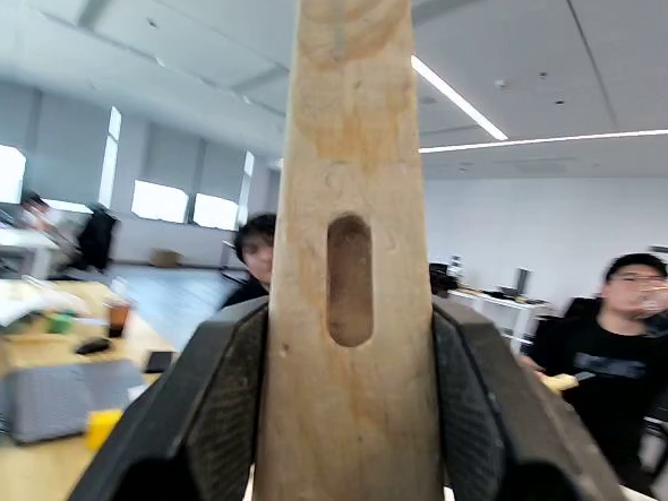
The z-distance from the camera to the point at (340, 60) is 10.5 cm.
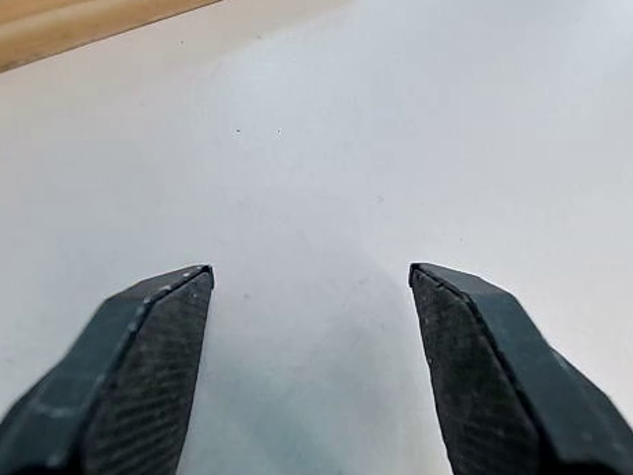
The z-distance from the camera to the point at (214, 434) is 8.8 cm.
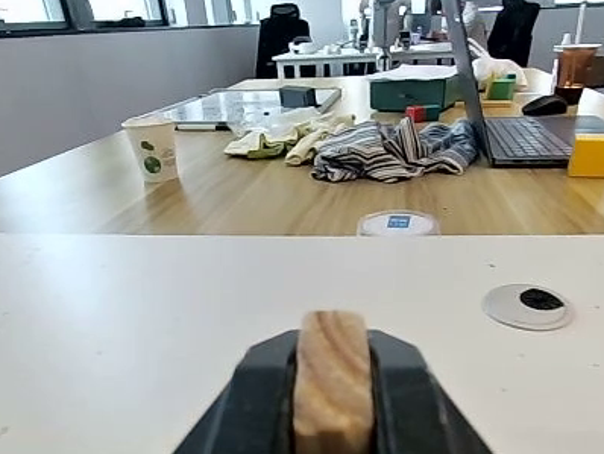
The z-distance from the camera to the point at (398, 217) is 45.8 cm.
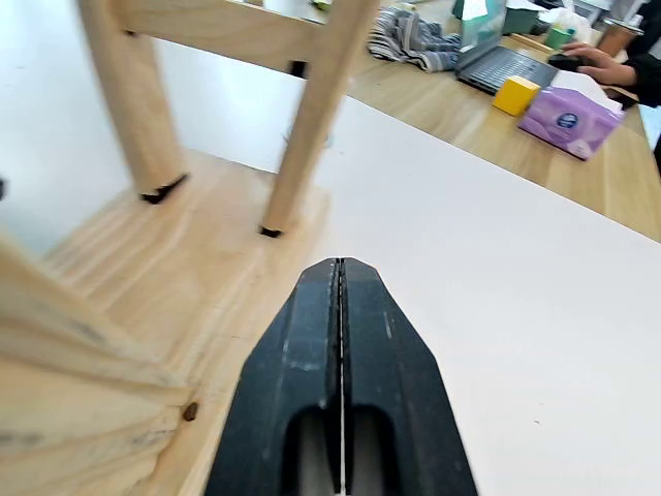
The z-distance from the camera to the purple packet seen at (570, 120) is 46.7 cm.
